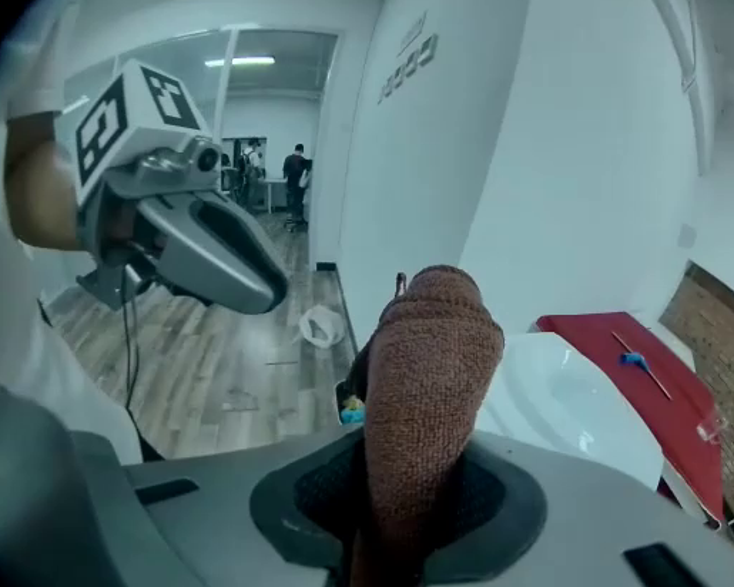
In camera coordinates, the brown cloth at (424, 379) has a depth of 5.4 cm.
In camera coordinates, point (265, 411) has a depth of 92.9 cm.
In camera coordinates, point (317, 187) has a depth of 199.7 cm.
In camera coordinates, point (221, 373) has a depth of 107.0 cm.
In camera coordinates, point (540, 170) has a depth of 30.1 cm.
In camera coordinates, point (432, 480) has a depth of 4.2 cm.
